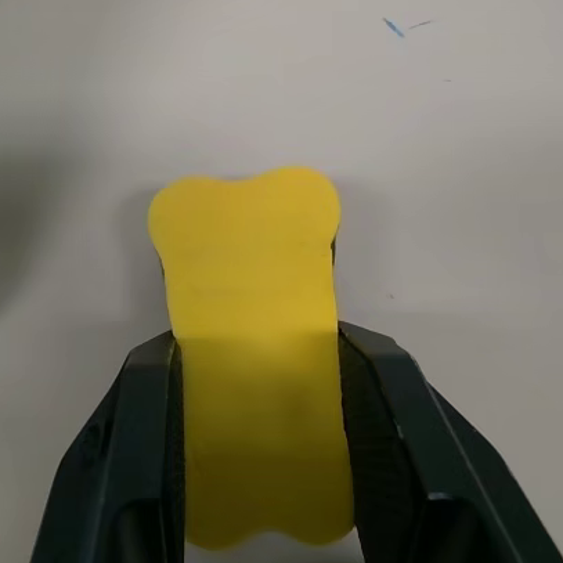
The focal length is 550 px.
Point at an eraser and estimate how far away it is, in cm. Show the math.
Location: (253, 347)
Edges: (242, 181), (258, 533)
Apparent size = sqrt((258 - 242)^2 + (533 - 181)^2) = 352 px
True size ≈ 5.7 cm
Distance = focal length * true size / apparent size = 550 * 5.7 / 352 = 8.9 cm
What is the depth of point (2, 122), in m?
0.098
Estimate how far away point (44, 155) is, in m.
0.100
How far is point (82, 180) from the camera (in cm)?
10.2
